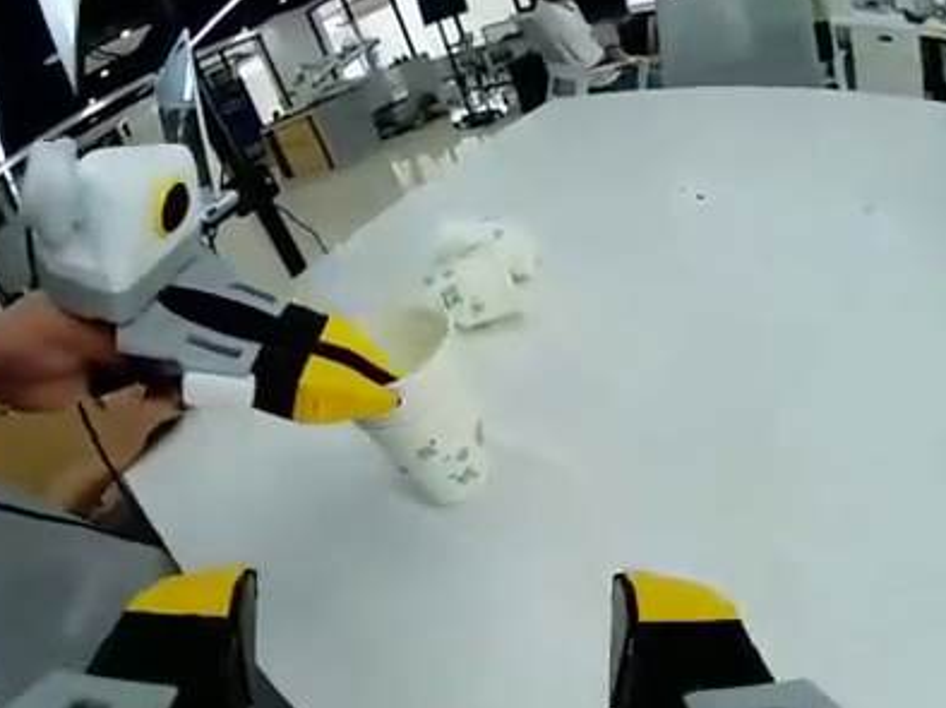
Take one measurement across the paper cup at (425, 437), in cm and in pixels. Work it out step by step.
Real size ≈ 11.8 cm
Endpoints: (385, 318), (448, 502)
Size in pixels = √((448 − 385)² + (502 − 318)²) = 194 px
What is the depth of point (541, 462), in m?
0.305
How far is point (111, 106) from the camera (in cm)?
484.7
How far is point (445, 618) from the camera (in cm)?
23.7
